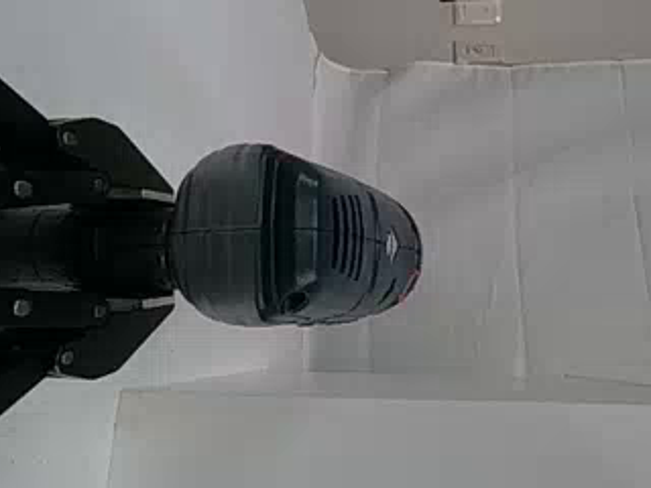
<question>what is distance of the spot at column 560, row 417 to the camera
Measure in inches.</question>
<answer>9.2</answer>
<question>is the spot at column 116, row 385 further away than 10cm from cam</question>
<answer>Yes</answer>
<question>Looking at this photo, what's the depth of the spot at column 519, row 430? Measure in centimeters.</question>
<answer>23.4</answer>
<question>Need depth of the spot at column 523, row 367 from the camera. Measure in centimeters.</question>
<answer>78.1</answer>
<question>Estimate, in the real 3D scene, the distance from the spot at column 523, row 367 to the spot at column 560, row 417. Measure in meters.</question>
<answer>0.611</answer>
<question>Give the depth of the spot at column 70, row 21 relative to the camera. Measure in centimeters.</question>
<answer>24.5</answer>
